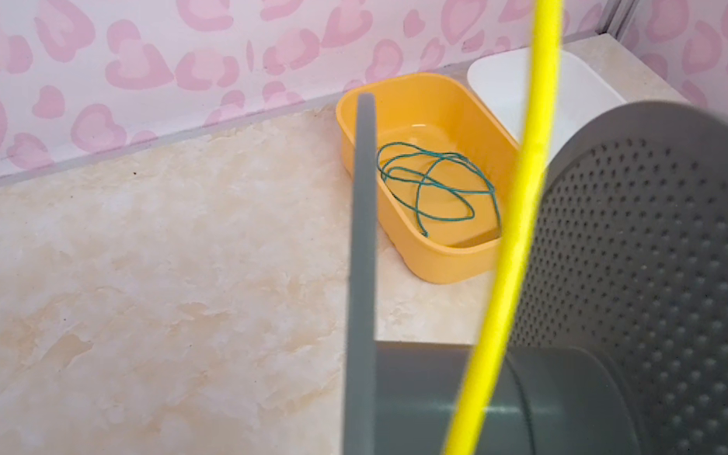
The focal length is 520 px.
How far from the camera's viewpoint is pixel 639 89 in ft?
2.624

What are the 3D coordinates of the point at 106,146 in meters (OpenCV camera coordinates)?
(-0.310, -0.087, 0.634)

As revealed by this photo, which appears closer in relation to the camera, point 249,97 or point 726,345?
point 726,345

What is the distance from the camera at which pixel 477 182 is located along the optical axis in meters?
0.628

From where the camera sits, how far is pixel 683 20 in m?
0.836

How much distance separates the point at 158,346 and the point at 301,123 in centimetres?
32.7

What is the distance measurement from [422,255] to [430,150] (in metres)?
0.194

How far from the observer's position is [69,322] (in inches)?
18.34

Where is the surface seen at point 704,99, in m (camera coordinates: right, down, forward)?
(0.500, -0.169, 0.828)

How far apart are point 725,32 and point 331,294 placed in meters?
0.672

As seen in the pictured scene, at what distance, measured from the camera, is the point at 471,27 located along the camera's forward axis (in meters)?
0.796

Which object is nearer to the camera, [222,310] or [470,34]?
[222,310]

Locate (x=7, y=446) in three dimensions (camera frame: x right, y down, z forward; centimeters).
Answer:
(-28.6, 16.4, 38.7)

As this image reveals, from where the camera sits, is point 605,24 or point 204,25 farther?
point 605,24

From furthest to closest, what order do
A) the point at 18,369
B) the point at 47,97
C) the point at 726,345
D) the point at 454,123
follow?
the point at 454,123
the point at 47,97
the point at 18,369
the point at 726,345

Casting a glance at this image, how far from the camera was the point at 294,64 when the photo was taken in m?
0.694

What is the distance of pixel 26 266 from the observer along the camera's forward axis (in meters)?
0.500

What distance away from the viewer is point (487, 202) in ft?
2.005

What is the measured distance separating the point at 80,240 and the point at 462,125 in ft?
1.439

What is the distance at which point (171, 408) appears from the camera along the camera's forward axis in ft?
1.384

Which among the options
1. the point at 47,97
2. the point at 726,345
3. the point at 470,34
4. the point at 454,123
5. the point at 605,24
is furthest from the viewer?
the point at 605,24

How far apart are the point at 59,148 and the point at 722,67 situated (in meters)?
0.885

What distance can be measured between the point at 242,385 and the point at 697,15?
80.1cm
